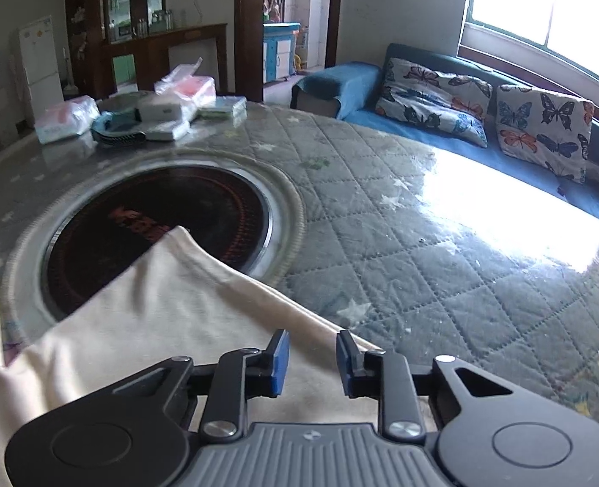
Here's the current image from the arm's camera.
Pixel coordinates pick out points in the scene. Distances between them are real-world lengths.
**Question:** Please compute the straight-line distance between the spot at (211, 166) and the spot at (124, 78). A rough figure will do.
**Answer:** About 154 inches, straight-line.

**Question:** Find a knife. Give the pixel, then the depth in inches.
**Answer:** I don't see the knife anywhere in the frame.

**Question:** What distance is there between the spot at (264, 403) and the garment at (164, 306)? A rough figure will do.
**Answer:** It's about 4 inches.

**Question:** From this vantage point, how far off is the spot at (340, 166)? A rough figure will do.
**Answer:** I'd estimate 14 inches.

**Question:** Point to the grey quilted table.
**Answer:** (438, 264)

